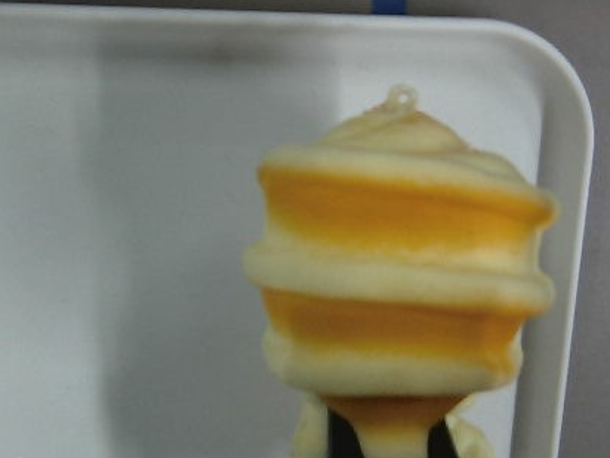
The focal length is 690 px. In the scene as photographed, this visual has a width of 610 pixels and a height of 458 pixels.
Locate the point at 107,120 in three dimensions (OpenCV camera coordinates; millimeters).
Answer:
(-55, -30, 192)

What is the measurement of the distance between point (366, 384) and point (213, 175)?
9.4 centimetres

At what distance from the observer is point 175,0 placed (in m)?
0.185

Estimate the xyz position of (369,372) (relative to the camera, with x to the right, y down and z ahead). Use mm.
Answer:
(11, 25, 122)

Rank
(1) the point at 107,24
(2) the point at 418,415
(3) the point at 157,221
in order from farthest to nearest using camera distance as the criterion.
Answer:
(3) the point at 157,221 → (1) the point at 107,24 → (2) the point at 418,415

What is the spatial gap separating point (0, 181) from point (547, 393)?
0.174 metres

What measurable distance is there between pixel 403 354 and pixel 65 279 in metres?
0.121

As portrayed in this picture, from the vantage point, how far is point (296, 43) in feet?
0.608

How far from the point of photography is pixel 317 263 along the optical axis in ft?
0.403

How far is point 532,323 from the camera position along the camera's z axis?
0.212 m

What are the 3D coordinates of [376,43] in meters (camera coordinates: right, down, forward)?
(0.020, -0.051, 0.185)

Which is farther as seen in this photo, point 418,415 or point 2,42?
point 2,42

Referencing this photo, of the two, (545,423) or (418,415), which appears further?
(545,423)

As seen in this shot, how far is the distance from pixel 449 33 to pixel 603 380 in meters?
0.125

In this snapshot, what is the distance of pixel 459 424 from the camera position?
146mm

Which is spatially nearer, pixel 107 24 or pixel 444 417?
pixel 444 417

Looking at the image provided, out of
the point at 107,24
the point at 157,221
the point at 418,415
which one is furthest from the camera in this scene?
the point at 157,221

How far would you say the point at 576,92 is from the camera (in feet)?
0.597

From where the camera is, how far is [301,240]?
0.126 metres

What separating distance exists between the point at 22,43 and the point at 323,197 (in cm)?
11.0

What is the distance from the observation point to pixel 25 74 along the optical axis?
188 millimetres

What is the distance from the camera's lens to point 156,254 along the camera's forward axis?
0.204 meters

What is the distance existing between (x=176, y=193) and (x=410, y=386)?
10.2 cm
